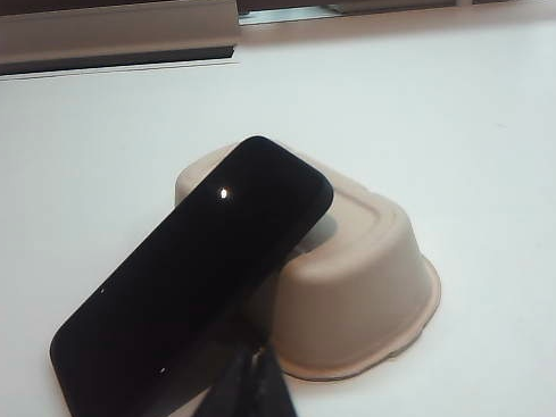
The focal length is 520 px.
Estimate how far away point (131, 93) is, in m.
0.590
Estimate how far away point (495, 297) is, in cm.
28.9
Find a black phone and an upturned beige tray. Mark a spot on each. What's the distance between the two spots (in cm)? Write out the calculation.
Black phone: pixel (191, 288), depth ≈ 25.8 cm
Upturned beige tray: pixel (366, 283), depth ≈ 25.4 cm
Difference across the image ≈ 8.7 cm
Depth difference = 25.8 − 25.4 = 0.4 cm
Straight-line distance = √(difference across the image² + depth difference²) = √(8.7² + 0.4²) = 8.7 cm
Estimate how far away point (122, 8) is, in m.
0.719
